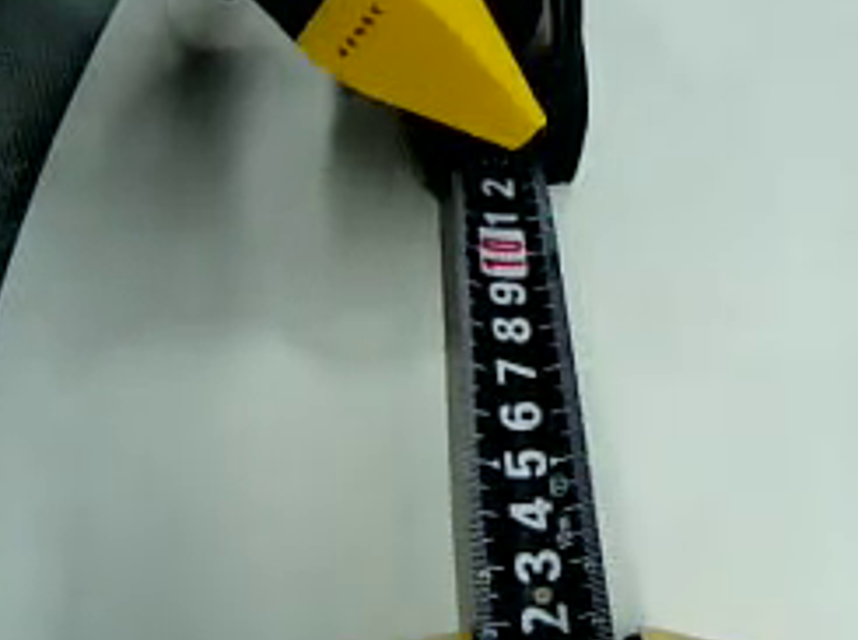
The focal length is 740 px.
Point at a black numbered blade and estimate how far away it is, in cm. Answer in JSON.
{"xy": [530, 557], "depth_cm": 11.8}
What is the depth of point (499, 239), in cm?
16.1
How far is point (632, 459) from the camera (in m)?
0.147
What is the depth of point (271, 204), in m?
0.191
